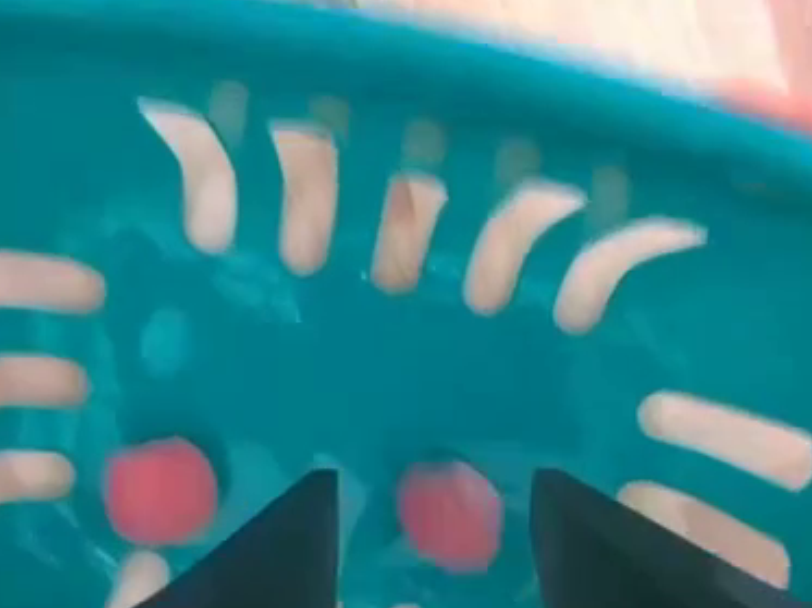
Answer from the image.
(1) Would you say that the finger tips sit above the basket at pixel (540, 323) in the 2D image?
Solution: no
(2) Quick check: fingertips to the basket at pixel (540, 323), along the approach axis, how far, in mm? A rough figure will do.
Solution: 92 millimeters
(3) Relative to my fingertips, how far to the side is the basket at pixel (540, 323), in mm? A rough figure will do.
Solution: right 34 millimeters
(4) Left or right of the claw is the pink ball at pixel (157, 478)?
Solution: left
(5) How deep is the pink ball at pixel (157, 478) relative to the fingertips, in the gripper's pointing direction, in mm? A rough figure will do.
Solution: 73 millimeters
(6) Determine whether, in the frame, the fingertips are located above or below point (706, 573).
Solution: above
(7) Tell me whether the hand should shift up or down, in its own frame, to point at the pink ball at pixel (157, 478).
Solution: down
